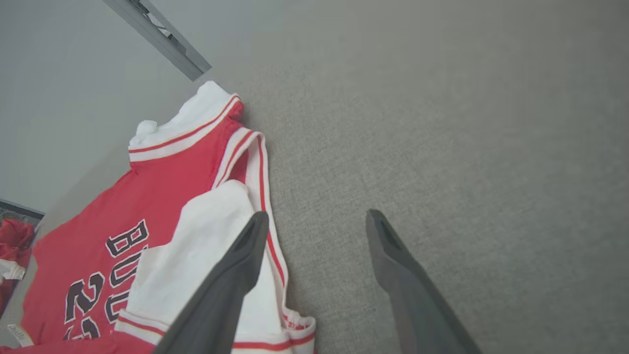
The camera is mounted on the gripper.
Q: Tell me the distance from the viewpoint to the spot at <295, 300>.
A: Approx. 13.8 cm.
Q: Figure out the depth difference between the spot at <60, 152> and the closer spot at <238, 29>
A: Approx. 17.7 cm.
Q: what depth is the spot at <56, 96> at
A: Approx. 61.6 cm.
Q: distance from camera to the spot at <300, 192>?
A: Approx. 16.8 cm.
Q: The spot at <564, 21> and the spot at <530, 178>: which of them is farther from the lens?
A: The spot at <564, 21>.
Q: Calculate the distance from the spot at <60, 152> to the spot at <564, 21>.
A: Approx. 115.3 cm.
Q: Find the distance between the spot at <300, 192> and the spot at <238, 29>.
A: Approx. 59.8 cm.
